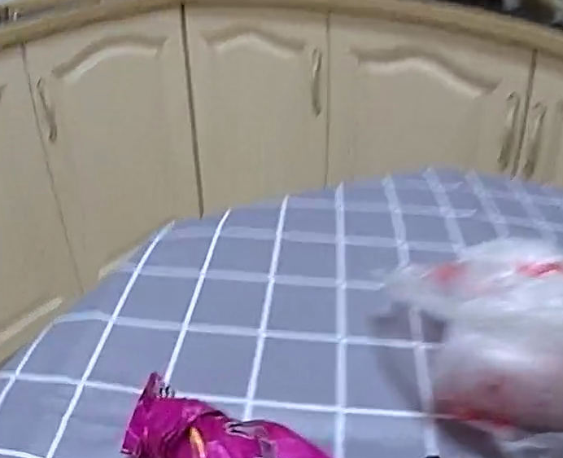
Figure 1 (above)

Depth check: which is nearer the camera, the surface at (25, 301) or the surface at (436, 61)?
the surface at (436, 61)
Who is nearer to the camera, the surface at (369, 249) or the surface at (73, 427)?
the surface at (73, 427)
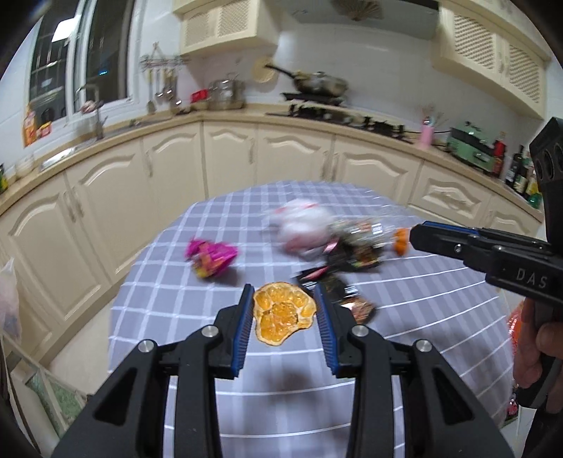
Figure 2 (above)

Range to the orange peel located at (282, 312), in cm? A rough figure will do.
11 cm
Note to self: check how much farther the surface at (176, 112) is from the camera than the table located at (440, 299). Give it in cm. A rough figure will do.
117 cm
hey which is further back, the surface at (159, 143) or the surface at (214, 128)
the surface at (214, 128)
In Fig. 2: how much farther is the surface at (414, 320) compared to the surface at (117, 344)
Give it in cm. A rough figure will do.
5 cm
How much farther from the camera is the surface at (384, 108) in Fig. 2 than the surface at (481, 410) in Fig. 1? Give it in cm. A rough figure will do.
96 cm
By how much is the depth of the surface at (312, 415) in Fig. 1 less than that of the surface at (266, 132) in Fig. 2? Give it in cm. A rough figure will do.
83 cm
